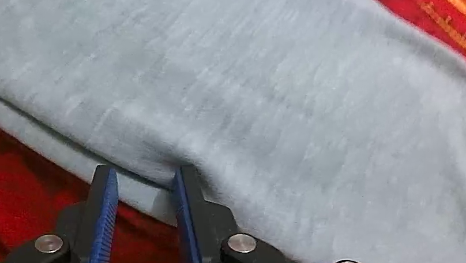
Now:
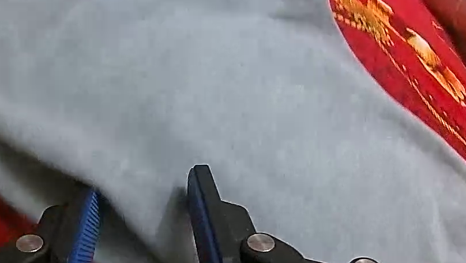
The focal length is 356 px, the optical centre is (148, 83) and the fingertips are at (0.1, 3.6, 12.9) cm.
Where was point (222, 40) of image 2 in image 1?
out of view
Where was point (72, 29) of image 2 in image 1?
out of view
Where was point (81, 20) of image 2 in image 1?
out of view
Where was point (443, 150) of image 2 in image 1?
[460, 66]
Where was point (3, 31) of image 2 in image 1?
[9, 4]
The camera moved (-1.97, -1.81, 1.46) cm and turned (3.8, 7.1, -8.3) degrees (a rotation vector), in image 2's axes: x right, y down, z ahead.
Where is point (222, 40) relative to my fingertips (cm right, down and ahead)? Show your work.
In image 1: out of view, so can't triangulate
Estimated depth: about 17.9 cm
Right of the camera = (x - centre x) * depth / focal length = (222 - 148) * 17.9 / 356 = 3.7 cm
Down from the camera = (y - centre y) * depth / focal length = (40 - 83) * 17.9 / 356 = -2.2 cm
Offset = (right, down, depth) - fingertips = (3.7, -2.2, 17.9) - (0.1, 3.6, 12.9) = (3.6, -5.8, 5.0) cm
Between the fingers? no
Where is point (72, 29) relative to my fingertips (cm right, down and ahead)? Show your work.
In image 1: out of view, so can't triangulate
Estimated depth: about 15.1 cm
Right of the camera = (x - centre x) * depth / focal length = (72 - 148) * 15.1 / 356 = -3.2 cm
Down from the camera = (y - centre y) * depth / focal length = (29 - 83) * 15.1 / 356 = -2.3 cm
Offset = (right, down, depth) - fingertips = (-3.2, -2.3, 15.1) - (0.1, 3.6, 12.9) = (-3.3, -5.9, 2.2) cm
Between the fingers? no
